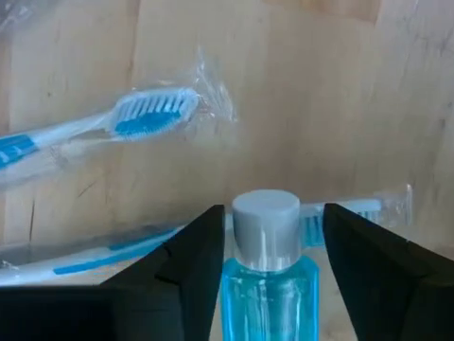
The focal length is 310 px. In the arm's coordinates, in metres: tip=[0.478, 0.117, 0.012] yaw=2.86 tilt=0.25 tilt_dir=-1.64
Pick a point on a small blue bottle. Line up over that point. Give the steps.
Small blue bottle: at (268, 275)
Spot straight below the gripper: (280, 220)
Gap right in the image ≈ -0.004 m
Gap up in the image ≈ -0.015 m
Image right, in the arm's axes = (cos(yaw), sin(yaw)) = (cos(2.86), sin(2.86)) = (-0.961, 0.278)
Image up, in the arm's axes = (-sin(yaw), cos(yaw)) = (-0.278, -0.961)
Move = gap right * image right + gap up * image up = -0.004 * (-0.961, 0.278) + (-0.015) * (-0.278, -0.961) = (0.008, 0.013) m
Goal = tip + move = (0.478, 0.117) + (0.008, 0.013) = (0.486, 0.130) m
Distance to move = sqrt(0.008^2 + 0.013^2) = 0.015 m
Lined up already (within 0.02 m)? 0.015 < 0.02, so yes
